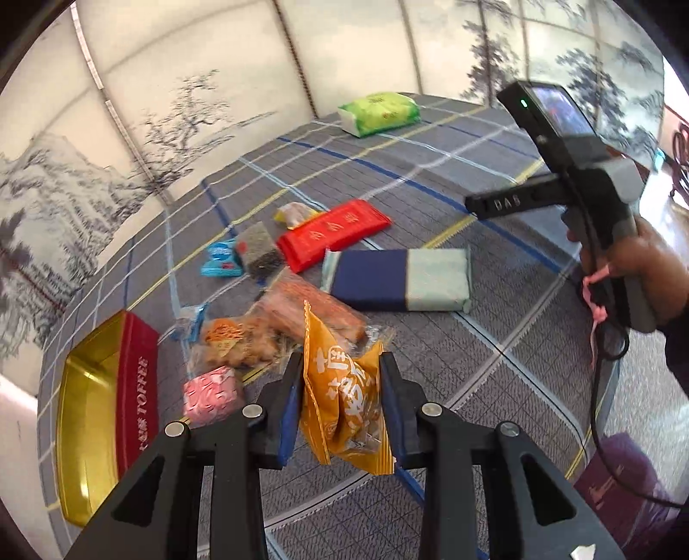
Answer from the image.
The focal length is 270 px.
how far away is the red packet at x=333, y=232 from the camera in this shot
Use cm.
25.4 centimeters from the camera.
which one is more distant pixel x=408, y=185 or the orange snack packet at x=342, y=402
Looks like pixel x=408, y=185.
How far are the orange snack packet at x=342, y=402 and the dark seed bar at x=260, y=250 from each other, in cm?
About 18.8 centimeters.
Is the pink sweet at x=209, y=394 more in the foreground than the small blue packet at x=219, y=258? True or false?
True.
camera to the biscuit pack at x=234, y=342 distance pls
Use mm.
Estimated at 194 millimeters.
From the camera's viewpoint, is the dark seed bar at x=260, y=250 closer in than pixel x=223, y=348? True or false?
False.
